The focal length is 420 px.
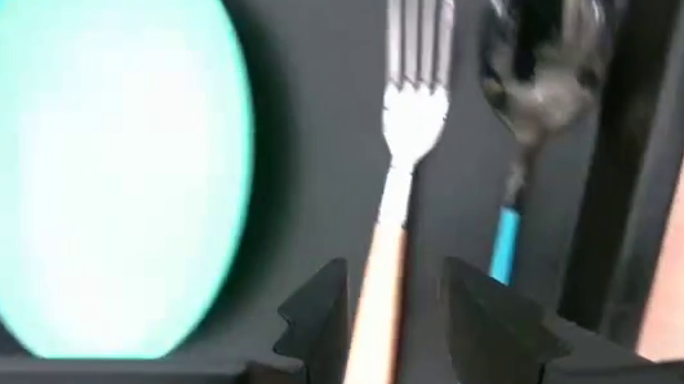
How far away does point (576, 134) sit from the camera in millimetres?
139

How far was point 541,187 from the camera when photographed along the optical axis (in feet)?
0.475

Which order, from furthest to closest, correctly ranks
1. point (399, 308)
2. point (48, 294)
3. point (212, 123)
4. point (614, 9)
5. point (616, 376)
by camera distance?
1. point (48, 294)
2. point (212, 123)
3. point (399, 308)
4. point (614, 9)
5. point (616, 376)

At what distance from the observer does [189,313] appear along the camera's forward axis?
205 mm

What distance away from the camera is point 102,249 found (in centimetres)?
24.5

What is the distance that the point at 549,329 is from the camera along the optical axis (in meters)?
0.065

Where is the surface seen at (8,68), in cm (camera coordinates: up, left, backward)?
(7.8, 21.3, -27.0)

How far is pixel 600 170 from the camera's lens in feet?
0.429

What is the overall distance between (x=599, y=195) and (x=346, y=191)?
94 millimetres

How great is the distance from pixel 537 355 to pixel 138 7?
0.246 metres

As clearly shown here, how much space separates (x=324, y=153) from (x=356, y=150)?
16mm

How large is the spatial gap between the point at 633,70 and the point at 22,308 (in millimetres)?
338

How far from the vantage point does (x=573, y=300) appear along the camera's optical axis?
0.440 feet

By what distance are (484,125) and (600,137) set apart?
3.8cm

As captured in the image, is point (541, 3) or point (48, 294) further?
point (48, 294)

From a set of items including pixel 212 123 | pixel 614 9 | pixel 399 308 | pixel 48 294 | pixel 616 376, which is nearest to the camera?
pixel 616 376

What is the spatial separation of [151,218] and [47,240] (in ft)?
0.307

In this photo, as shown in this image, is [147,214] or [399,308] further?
[147,214]

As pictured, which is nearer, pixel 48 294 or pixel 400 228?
pixel 400 228

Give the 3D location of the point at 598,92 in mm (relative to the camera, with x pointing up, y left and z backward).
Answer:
(33, -84, -135)

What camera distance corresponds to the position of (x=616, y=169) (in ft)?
0.402

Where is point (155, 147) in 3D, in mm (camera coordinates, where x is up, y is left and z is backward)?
(24, 99, -224)

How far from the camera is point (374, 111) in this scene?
0.566 feet
